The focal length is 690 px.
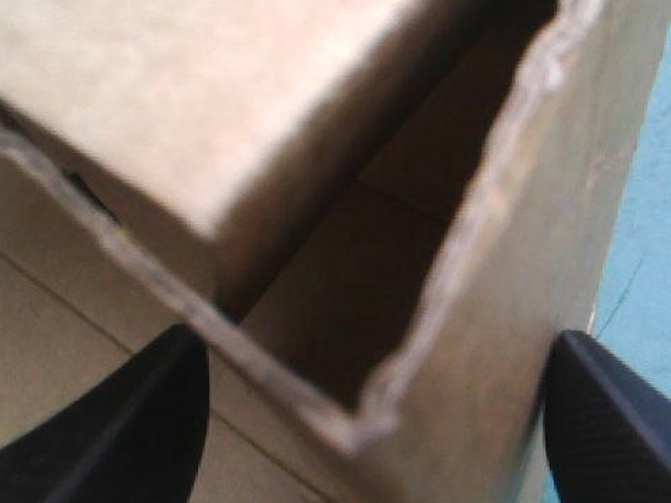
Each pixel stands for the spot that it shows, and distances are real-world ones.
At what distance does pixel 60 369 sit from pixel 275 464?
0.09 metres

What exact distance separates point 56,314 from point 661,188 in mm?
227

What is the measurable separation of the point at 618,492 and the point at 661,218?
0.565 ft

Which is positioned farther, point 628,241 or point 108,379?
point 628,241

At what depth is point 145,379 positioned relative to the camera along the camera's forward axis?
9.9 centimetres

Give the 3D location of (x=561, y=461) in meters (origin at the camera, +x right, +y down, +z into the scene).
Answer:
(0.037, 0.034, 0.114)

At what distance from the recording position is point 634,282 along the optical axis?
23.2 cm

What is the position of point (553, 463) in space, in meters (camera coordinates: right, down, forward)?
(0.037, 0.036, 0.119)

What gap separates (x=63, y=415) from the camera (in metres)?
0.09

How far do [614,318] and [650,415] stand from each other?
0.15 meters

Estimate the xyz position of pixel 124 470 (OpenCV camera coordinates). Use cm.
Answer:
(-2.5, 2.6, 8.8)

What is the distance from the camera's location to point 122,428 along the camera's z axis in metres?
0.09

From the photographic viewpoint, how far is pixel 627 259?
9.26 inches

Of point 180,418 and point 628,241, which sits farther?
point 628,241

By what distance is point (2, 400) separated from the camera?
10.04 inches

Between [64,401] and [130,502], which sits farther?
[64,401]

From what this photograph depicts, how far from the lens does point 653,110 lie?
0.26 meters

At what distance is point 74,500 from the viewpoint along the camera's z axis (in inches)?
2.92

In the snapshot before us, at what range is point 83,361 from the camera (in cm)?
25.5

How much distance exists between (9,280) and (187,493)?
19.1 centimetres

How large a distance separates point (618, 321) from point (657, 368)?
1.8 centimetres
